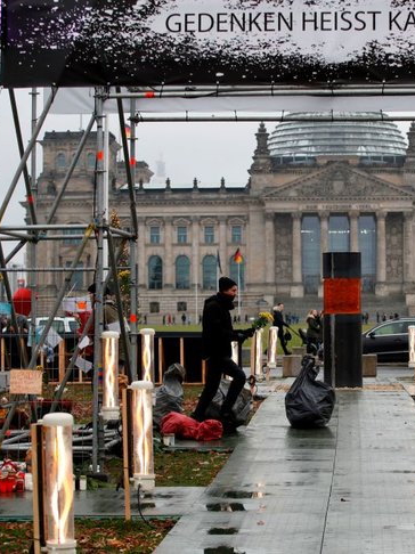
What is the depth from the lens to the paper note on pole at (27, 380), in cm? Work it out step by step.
Edge pixels: (8, 382), (42, 382)
Physical span across the line of sight ~ 34.7 cm
Span in pixels = 42 - 8 = 34 px
Focal length ~ 1260 px
Distance from the camera = focal length * physical span / span in pixels = 1260 * 34.7 / 34 = 1285.9 cm
